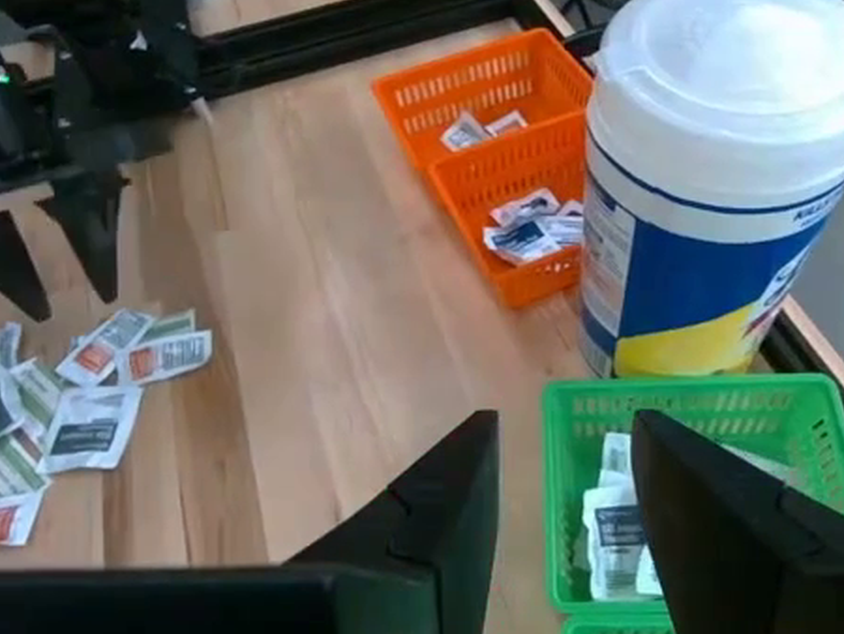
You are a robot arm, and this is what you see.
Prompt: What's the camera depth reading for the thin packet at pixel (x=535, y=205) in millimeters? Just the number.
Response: 450

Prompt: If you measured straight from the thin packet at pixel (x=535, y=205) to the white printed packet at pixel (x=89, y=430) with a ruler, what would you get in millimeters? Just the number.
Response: 330

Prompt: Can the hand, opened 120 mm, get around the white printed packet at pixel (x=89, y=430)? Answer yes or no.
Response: Yes.

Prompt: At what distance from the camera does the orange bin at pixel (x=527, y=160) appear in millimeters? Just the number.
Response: 444

